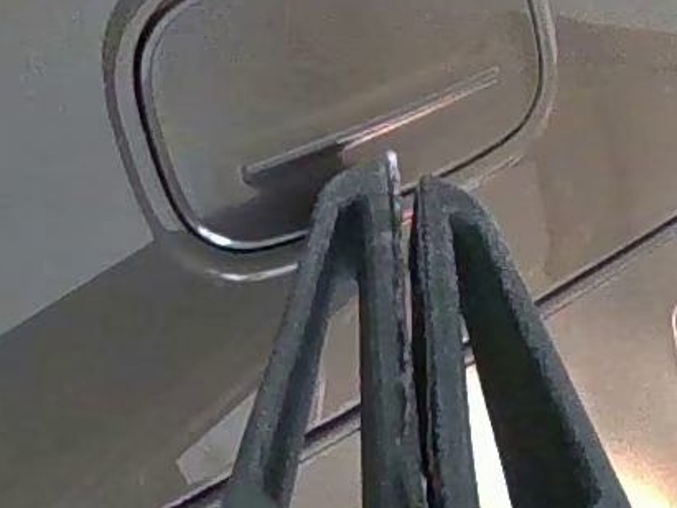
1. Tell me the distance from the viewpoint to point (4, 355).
127 millimetres.
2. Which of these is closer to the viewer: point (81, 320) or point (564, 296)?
Point (81, 320).
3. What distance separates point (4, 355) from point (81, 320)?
10 millimetres.
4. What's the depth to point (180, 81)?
136 millimetres.
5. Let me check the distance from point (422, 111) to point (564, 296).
37 millimetres.
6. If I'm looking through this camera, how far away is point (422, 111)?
149 millimetres.
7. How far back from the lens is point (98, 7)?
132 millimetres.
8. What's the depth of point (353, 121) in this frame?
146 millimetres.
